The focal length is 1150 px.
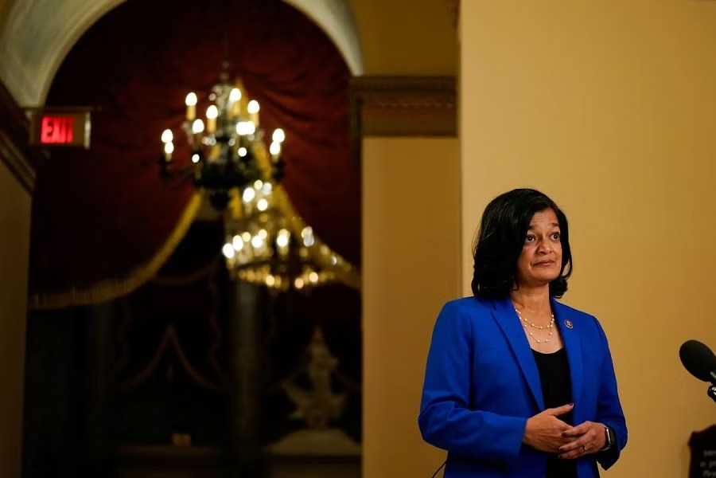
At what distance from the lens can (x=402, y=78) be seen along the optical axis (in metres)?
8.59

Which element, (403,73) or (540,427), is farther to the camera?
(403,73)

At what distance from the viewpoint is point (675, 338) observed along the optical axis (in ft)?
16.6

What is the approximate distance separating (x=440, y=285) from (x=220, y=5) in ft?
15.3

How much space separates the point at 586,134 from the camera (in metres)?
5.18

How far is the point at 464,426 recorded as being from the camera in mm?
3086

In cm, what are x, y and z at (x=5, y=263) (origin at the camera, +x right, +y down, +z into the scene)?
(-277, 19, 909)

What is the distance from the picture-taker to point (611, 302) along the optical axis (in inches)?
199

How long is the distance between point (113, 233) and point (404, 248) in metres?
3.54

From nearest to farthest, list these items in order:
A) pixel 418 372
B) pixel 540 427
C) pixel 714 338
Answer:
1. pixel 540 427
2. pixel 714 338
3. pixel 418 372

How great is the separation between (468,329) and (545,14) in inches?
97.3

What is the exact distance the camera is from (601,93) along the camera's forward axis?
521cm

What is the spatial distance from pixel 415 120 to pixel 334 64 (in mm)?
2941

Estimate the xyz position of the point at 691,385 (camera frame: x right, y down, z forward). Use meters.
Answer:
(1.46, 0.64, 5.05)

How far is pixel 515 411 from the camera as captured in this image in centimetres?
314

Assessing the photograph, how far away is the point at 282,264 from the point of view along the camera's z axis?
1302 centimetres

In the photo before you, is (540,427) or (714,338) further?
(714,338)

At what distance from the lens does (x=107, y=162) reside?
10.9 m

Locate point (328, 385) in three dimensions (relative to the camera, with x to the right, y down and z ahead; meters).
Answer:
(-0.37, 1.87, 14.71)

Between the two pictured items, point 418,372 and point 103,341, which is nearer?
point 418,372

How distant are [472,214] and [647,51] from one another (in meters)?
1.11

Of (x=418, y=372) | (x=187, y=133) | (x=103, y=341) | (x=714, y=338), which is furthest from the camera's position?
(x=103, y=341)

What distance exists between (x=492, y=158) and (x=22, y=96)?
5.91 m
